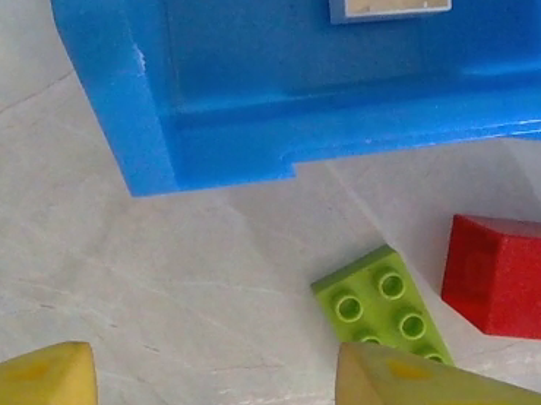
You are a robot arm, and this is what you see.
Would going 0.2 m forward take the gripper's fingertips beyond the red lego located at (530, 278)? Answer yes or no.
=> Yes.
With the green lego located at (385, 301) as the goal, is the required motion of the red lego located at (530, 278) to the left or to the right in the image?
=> Left.
